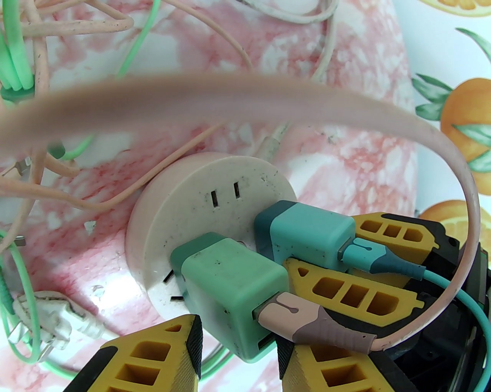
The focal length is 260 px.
Question: Suppose the green plug seen at (229, 290) is to be moved into the white plug seen at (54, 321)'s column of the photo. Is the needed shift toward the right?
Answer: no

Question: Trimming the picture strip by strip from its top, does the white plug seen at (54, 321) survive longer than the round beige socket seen at (207, 214)?
Answer: yes

Question: To drag a selection box from the center of the round beige socket seen at (207, 214) to the center of the green plug seen at (229, 290) in top-origin pixel coordinates, would the y displacement be positive or negative?
Answer: positive

Question: If someone pokes the right side of the round beige socket seen at (207, 214) from the camera's perspective, does it slide farther or closer with respect to the white plug seen at (54, 321)?
Answer: closer

